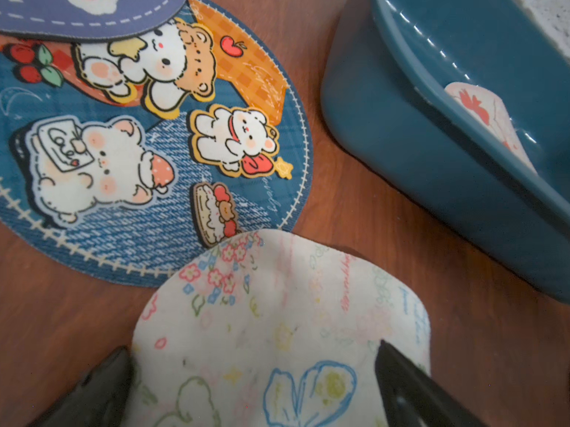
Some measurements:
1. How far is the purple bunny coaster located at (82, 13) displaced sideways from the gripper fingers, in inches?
Roughly 3.4 inches to the left.
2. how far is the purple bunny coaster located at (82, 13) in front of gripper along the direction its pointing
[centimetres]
Approximately 9.0 centimetres.
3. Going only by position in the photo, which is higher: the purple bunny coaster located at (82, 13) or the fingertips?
In the photo, the purple bunny coaster located at (82, 13) appears higher than the fingertips.
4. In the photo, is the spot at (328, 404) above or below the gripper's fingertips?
The spot at (328, 404) appears below the gripper's fingertips in the photo.
